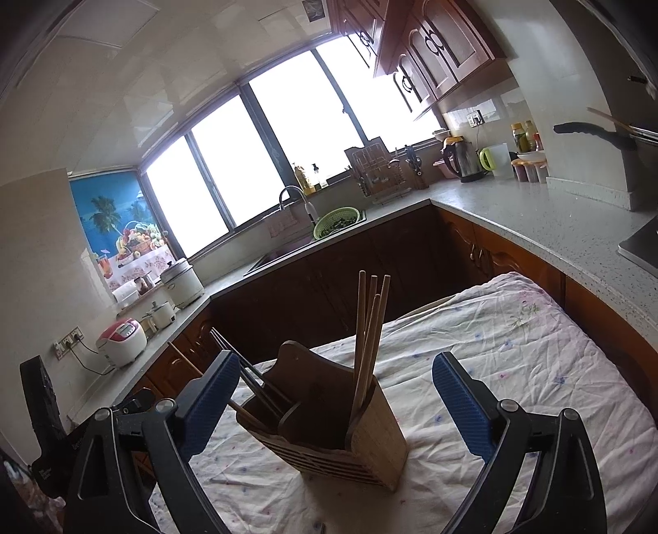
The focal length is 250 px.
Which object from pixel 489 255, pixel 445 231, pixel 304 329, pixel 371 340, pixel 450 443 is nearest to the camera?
pixel 371 340

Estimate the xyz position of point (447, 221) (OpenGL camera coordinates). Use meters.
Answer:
(0.509, 0.273, -1.043)

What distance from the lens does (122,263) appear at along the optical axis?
59.39 inches

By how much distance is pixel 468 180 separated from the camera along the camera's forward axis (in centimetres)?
113.0

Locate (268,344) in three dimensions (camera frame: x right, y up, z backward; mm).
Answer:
(-436, -413, -1612)

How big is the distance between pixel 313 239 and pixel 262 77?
1535 mm

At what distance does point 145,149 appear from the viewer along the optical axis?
5.598 ft

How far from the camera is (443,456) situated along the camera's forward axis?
0.708 feet

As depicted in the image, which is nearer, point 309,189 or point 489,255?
point 489,255

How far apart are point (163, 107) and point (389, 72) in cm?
173.6

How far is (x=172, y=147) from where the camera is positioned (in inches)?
71.45

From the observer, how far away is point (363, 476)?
0.194 meters

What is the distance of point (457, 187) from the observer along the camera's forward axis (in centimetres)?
111.7

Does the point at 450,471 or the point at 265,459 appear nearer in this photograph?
the point at 450,471

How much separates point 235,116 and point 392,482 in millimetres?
2406

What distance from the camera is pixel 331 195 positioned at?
172.1cm

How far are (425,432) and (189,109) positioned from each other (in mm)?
2583

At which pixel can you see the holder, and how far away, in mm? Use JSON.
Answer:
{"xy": [369, 444], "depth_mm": 179}
